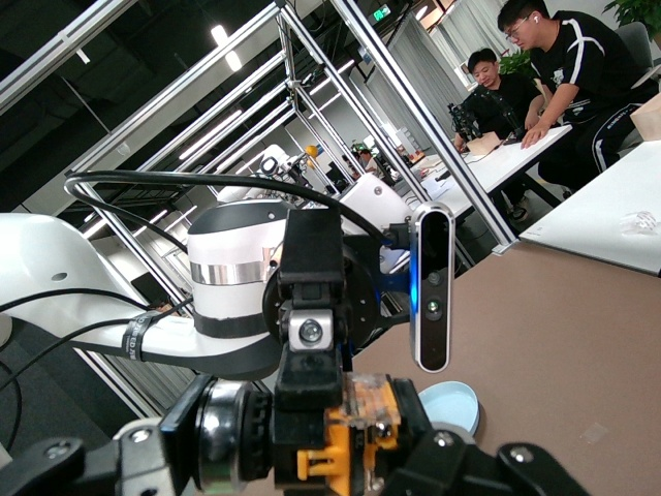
Give the depth of the spot at pixel x=509, y=173 relative to the camera.
a) 678 mm
b) 1834 mm
c) 1115 mm
d) 412 mm
b
Tell me the distance between the camera and the spot at pixel x=391, y=464.
a) 80 mm
b) 123 mm
b
hey which is further back, the spot at pixel x=211, y=233 or the spot at pixel x=104, y=473
a) the spot at pixel x=211, y=233
b) the spot at pixel x=104, y=473
a
Based on this photo, what's the distance between the spot at pixel x=391, y=464 and the switch seen at x=362, y=431?
a) 15 mm
b) 43 mm
c) 25 mm
a
What depth does the camera see the switch seen at x=362, y=431 at?
a) 208 mm
b) 71 mm
c) 122 mm
c
At what distance from the camera does the spot at pixel x=490, y=464 appear?
a) 244 mm
b) 107 mm
c) 162 mm
d) 369 mm
b
